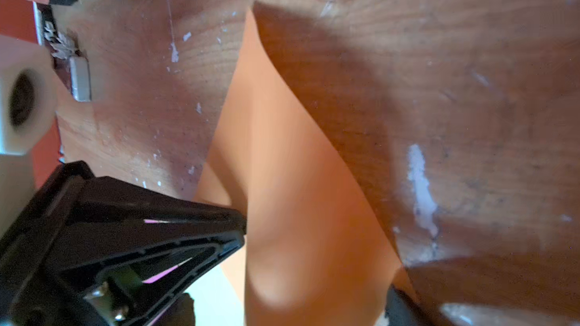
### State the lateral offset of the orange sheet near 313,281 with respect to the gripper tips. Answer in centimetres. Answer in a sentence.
Measured left/right from the fingertips, the orange sheet near 313,281 sits 0.8cm to the right.

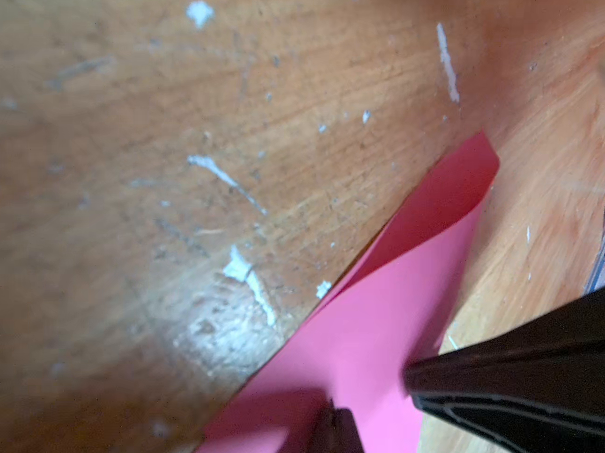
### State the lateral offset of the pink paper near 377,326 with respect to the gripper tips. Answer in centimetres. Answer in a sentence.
Measured left/right from the fingertips, the pink paper sits 1.6cm to the right.

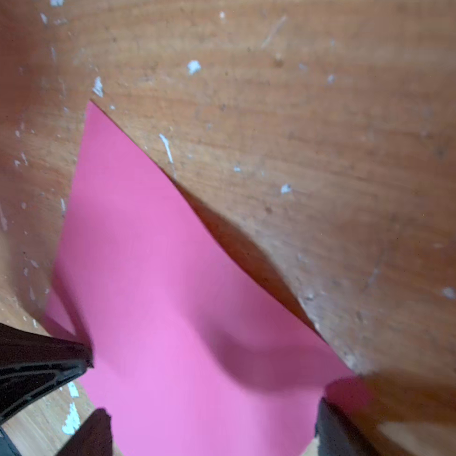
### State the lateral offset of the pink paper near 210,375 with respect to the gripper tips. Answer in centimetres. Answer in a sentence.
Measured left/right from the fingertips, the pink paper sits 0.3cm to the left.

